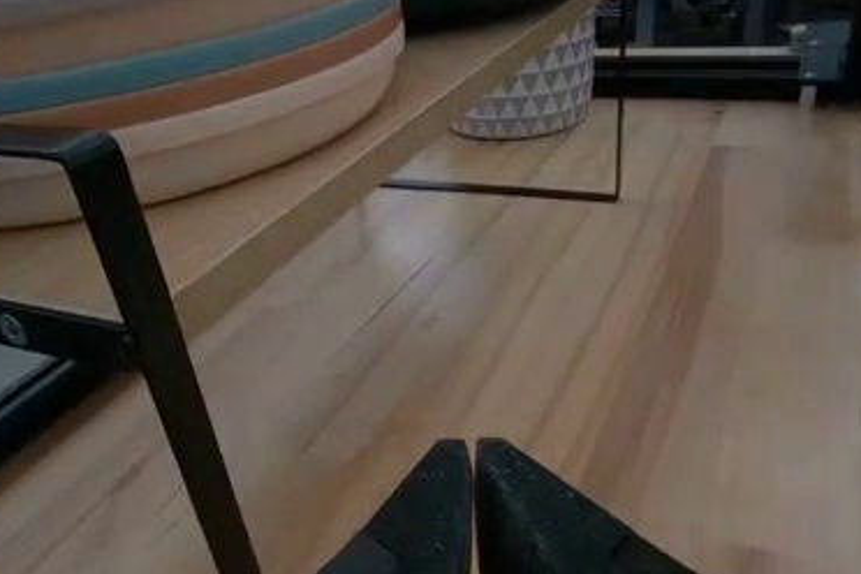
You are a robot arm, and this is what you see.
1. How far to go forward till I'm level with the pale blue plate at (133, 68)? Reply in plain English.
The pale blue plate at (133, 68) is 7.1 cm ahead.
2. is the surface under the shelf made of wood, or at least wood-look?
yes, it looks like wood
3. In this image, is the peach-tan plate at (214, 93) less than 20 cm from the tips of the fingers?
yes
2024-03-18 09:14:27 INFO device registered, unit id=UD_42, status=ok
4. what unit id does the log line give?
the unit id in the log is UD_42.
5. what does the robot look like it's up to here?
it seems to be moving its closed gripper around near a small shelf, but the exact task isn't clear.
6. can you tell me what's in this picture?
a closed black gripper is over a wooden surface beside a small black-framed shelf holding a stack of colourful dishes, with a triangle-patterned pot behind it.
